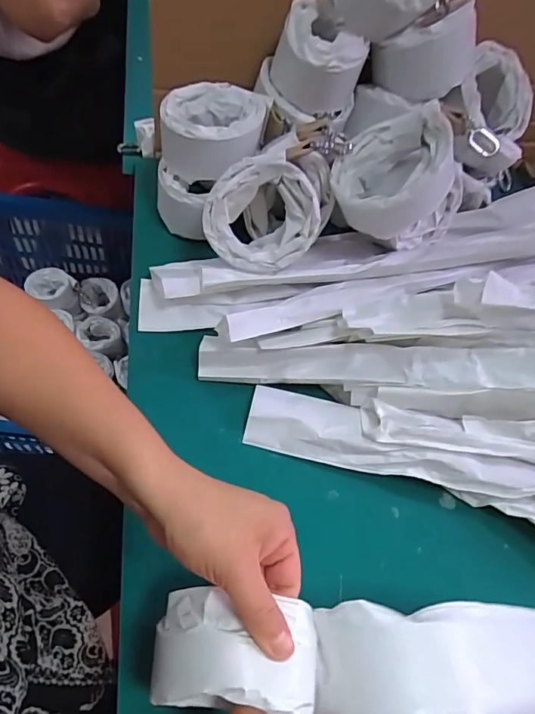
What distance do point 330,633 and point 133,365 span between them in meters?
0.27

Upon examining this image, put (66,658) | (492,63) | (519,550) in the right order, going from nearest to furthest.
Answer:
1. (66,658)
2. (519,550)
3. (492,63)

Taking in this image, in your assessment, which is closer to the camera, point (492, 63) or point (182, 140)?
point (182, 140)

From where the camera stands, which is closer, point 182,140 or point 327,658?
point 327,658

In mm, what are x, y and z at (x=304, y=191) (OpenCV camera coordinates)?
(28, -139, 416)

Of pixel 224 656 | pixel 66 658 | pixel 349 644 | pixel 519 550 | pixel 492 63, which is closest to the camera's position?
pixel 224 656

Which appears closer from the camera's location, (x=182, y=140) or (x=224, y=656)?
(x=224, y=656)

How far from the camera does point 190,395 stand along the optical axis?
41.1cm

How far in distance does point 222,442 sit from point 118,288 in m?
0.75

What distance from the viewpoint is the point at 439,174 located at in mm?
405

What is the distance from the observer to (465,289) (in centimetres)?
41.3

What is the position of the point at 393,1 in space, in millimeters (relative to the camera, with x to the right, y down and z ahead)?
(98, -286, 419)

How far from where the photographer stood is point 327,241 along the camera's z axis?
51.8 cm

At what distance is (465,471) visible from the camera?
39.9 cm

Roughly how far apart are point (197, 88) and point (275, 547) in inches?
16.59

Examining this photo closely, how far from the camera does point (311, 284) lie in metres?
0.45

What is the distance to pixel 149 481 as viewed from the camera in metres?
0.25

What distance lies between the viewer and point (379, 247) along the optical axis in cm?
51.5

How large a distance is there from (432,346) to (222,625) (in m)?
0.28

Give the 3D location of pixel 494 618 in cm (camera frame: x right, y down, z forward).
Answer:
(13.3, 15.7, 28.3)

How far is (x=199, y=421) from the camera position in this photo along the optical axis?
0.40 metres

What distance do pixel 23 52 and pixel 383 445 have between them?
2.524ft

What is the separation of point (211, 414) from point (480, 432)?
8.80 inches
